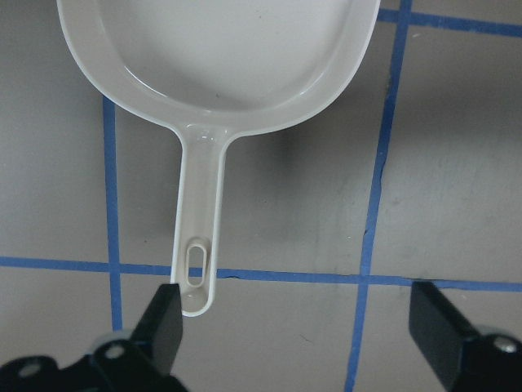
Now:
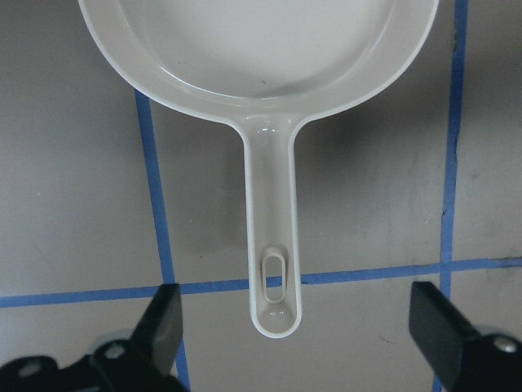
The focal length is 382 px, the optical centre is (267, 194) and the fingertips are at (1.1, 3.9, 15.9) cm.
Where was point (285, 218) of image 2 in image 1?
[211, 216]
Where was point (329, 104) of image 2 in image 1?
[261, 123]
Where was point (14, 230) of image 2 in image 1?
out of view
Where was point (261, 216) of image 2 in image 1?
[190, 211]
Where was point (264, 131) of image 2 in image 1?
[204, 139]
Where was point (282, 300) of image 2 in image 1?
[201, 286]
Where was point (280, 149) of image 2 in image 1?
[214, 157]
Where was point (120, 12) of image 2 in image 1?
[96, 17]
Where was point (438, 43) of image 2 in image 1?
[374, 85]
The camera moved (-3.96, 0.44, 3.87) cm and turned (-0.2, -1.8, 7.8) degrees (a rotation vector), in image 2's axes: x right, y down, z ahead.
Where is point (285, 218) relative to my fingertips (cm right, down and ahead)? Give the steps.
Same point in image 1: (211, 216)
Lens distortion: small
Corrected for the turn = (211, 216) rotated by (0.2, 1.8, -7.8) degrees = (227, 221)
Parallax in x = 227 - 285 = -58 px
Pixels from centre = 227 - 267 = -40 px
Depth = (focal length * move right - pixels from centre * move ahead) / parallax = (382 * (-3.96) - (-40) * 3.87) / (-58) = (-1512.72 - (-154.8)) / (-58) = -1357.92 / (-58) = 23.4 cm
Right of the camera = (x - centre x) * depth / focal length = (285 - 267) * 23.4 / 382 = 1.1 cm
Down from the camera = (y - centre y) * depth / focal length = (218 - 194) * 23.4 / 382 = 1.5 cm
From the fingertips = (right, down, depth) - fingertips = (1.1, 1.5, 23.4) - (1.1, 3.9, 15.9) = (0.0, -2.4, 7.5) cm
Would the fingertips close on that exact spot? no
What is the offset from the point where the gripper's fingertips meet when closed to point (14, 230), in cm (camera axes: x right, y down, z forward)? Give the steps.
Same point in image 1: out of view, so can't triangulate
Depth ≈ 30.4 cm
Right of the camera ≈ -20.3 cm
Down from the camera ≈ 2.9 cm
From the fingertips = (right, down, depth) - fingertips = (-20.3, 2.9, 30.4) - (1.1, 3.9, 15.9) = (-21.4, -1.0, 14.5) cm
Would the fingertips close on that exact spot? no
